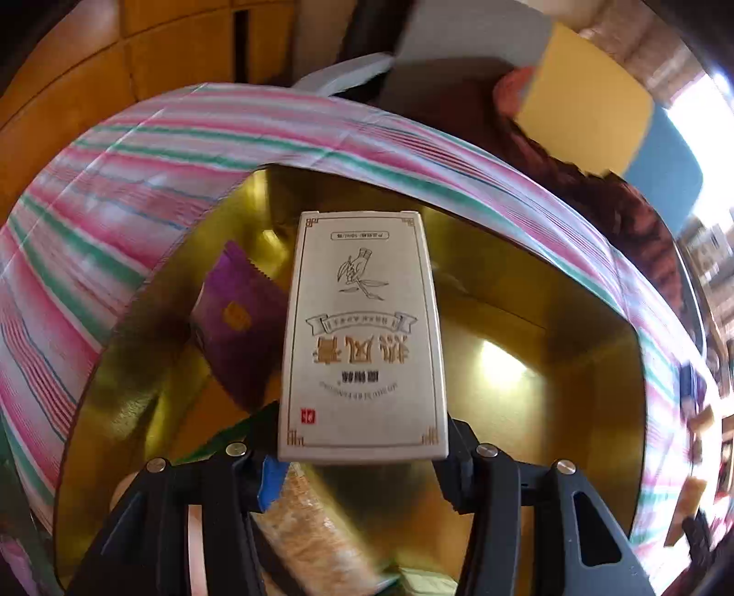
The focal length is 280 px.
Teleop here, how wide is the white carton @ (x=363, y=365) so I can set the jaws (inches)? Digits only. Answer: 1.9
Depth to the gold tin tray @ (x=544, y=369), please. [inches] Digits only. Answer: 6.2
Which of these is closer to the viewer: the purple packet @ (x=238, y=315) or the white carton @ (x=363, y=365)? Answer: white carton
